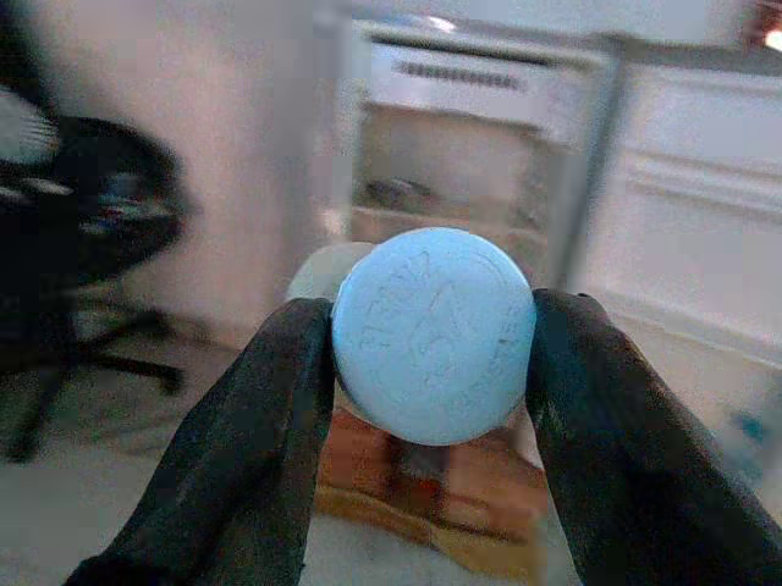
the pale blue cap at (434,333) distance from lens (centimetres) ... 9
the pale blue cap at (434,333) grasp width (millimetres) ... 37
